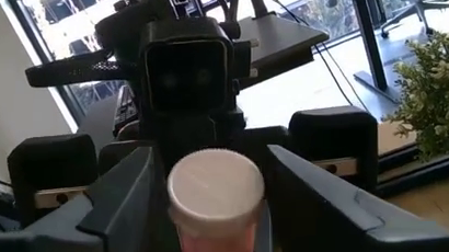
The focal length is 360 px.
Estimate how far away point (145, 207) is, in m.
0.089
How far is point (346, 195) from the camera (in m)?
0.072
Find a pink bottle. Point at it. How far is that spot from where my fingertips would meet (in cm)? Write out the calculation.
Where the fingertips would meet: pixel (214, 158), depth ≈ 10.9 cm
Pink bottle: pixel (215, 180), depth ≈ 10.0 cm
Forward = object depth - fingertip depth = 10.0 - 10.9 = -0.9 cm
Right of the fingertips ≈ -0.1 cm
Down from the fingertips ≈ 0.5 cm
Straight-line distance = sqrt(forward^2 + right^2 + down^2) = sqrt((-0.9)^2 + (-0.1)^2 + 0.5^2) = 1.0 cm
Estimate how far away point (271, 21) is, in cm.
114.9
